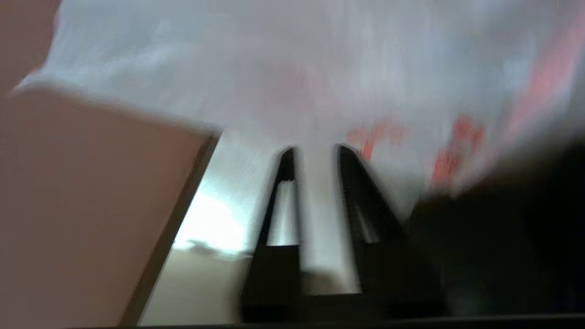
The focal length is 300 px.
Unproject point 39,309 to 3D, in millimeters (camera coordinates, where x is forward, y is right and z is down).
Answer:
(262, -221, 125)

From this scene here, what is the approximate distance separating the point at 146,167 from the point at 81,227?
97 millimetres

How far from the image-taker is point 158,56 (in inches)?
9.33

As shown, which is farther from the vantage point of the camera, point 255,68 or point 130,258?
point 130,258

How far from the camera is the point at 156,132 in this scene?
38.0 cm

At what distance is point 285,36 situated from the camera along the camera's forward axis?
24.0cm

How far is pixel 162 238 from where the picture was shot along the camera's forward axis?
38.3 cm

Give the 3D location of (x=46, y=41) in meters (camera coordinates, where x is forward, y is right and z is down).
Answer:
(0.276, -0.227, -0.116)

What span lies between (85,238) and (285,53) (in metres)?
0.266

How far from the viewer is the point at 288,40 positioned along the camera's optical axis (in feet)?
0.800

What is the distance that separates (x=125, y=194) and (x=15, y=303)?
0.129 m

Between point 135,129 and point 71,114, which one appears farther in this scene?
point 135,129

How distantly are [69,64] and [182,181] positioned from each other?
22.3 cm

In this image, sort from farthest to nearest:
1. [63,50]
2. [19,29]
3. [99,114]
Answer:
[99,114] → [19,29] → [63,50]

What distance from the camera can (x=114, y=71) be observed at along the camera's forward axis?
228 mm

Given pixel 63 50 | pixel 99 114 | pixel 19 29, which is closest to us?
pixel 63 50

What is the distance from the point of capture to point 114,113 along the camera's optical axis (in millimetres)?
331

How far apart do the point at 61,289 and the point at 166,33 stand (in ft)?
0.825

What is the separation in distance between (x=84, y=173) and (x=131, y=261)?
11.4cm

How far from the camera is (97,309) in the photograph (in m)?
0.308

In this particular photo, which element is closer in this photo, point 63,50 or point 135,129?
point 63,50

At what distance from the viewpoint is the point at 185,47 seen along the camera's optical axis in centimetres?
23.8

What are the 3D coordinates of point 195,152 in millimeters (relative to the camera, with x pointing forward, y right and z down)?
(441, -142, -23)
